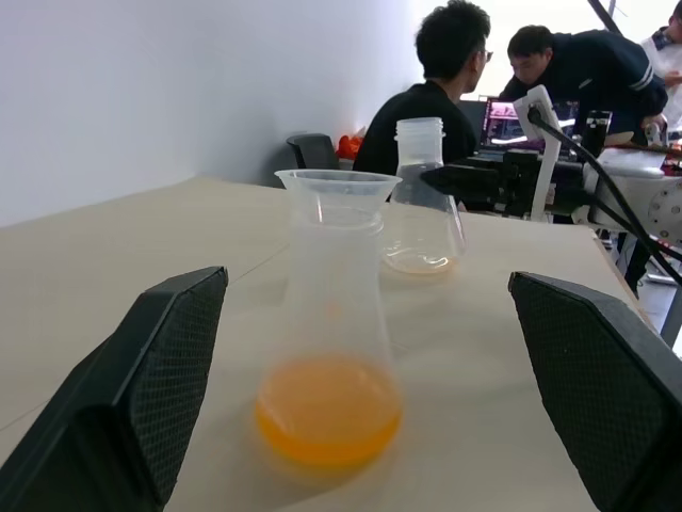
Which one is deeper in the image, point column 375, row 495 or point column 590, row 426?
point column 375, row 495
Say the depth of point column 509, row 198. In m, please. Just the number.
0.340
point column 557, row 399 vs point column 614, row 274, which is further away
point column 614, row 274
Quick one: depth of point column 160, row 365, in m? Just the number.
0.065
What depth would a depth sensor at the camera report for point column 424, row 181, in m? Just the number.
0.373
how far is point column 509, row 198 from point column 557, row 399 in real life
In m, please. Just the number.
0.289
